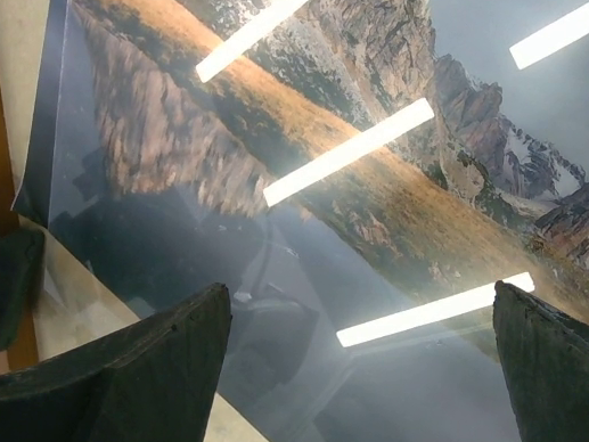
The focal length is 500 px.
Looking at point (197, 242) and point (68, 392), what sits nearer the lens is point (68, 392).
Of point (444, 87) and point (186, 319), the shallower in depth is point (186, 319).
The camera depth at point (100, 38) is 9.5 inches.
As for point (41, 412) and point (149, 440), the farther away is point (149, 440).
A straight line from point (41, 412) to point (149, 440) would be 1.4 inches long.
